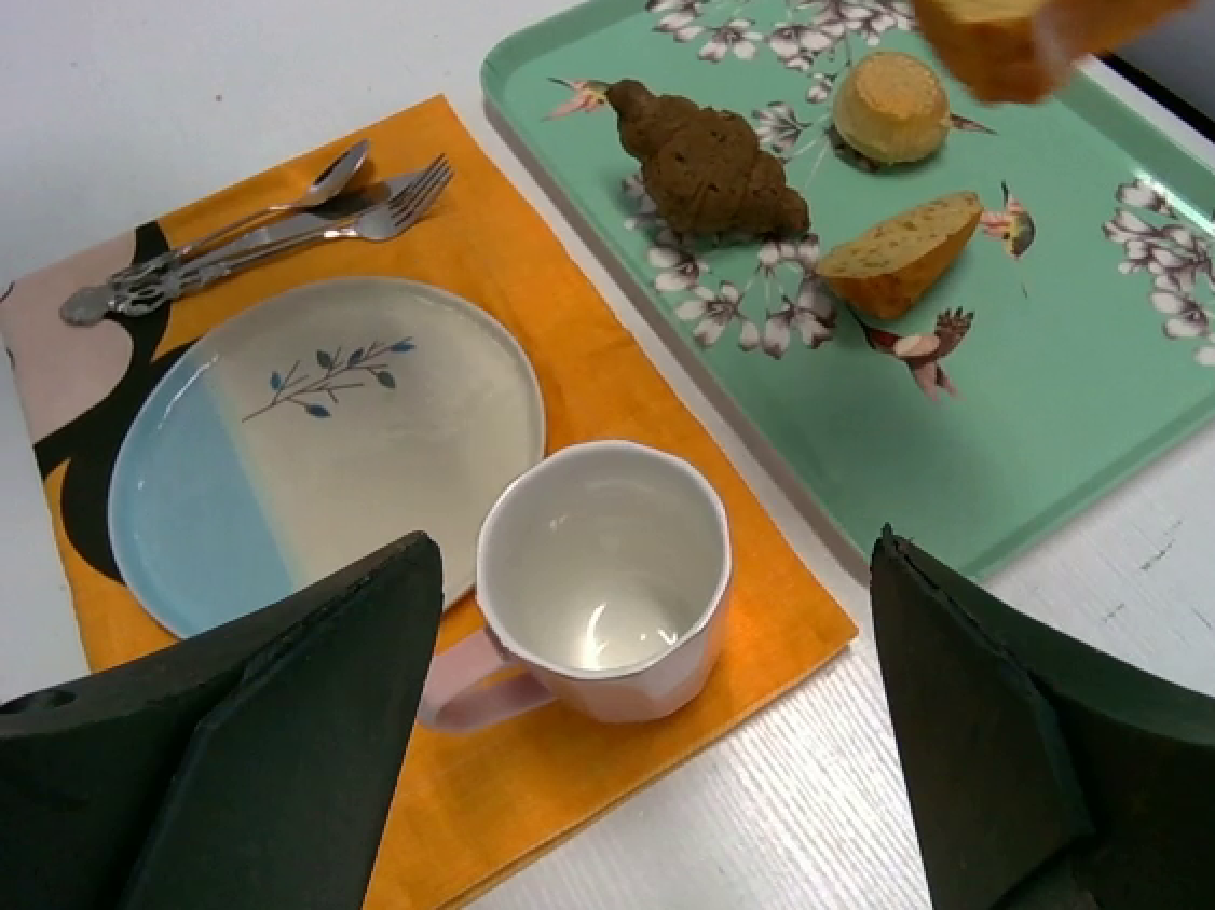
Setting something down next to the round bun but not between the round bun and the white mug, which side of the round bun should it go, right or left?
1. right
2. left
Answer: 1. right
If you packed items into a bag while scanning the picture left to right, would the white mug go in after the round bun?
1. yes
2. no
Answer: 2. no
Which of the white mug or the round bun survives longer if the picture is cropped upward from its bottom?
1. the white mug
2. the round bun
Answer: 2. the round bun
